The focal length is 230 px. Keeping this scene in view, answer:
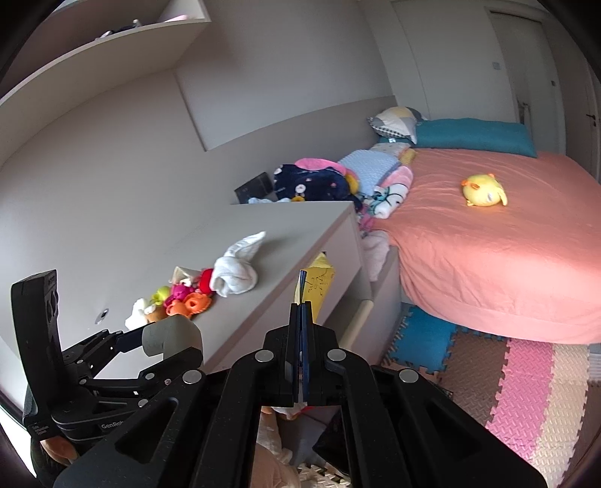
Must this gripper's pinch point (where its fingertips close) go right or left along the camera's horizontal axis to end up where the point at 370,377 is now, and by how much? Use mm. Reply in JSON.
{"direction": "right", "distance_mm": 22}

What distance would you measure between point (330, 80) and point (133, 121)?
1.258 metres

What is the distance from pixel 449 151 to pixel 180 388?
1.935 meters

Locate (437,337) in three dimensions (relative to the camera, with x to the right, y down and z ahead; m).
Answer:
(0.631, 0.390, 0.878)

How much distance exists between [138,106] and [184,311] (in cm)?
65.6

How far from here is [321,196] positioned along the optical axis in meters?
0.744

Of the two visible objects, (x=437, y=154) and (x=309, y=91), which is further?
(x=437, y=154)

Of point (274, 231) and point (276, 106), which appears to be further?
point (276, 106)

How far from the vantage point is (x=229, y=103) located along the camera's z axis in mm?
735

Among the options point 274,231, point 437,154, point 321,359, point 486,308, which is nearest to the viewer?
point 321,359

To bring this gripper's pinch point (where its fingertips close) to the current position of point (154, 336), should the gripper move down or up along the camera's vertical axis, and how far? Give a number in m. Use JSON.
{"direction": "down", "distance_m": 0.041}

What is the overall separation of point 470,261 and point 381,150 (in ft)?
3.597

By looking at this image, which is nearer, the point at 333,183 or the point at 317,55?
the point at 333,183

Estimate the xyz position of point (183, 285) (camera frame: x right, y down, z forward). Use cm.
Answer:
(-20.8, 5.9, 37.0)

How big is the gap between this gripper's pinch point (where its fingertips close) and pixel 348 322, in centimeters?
54.4

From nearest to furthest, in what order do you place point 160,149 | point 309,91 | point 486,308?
point 160,149 < point 486,308 < point 309,91

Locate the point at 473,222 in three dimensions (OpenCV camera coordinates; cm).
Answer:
(66.8, -11.5, 70.4)

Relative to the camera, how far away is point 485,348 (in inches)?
27.69

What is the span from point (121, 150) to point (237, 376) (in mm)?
743

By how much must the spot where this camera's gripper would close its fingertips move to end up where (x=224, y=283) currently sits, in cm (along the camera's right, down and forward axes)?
(-11.5, 1.0, 20.0)

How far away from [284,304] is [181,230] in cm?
51.4

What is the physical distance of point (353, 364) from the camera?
7.3 cm

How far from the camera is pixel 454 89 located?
1.723 meters

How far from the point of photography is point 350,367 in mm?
72

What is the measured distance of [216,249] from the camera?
0.535m

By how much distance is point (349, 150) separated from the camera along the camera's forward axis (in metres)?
1.425

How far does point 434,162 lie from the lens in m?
1.255
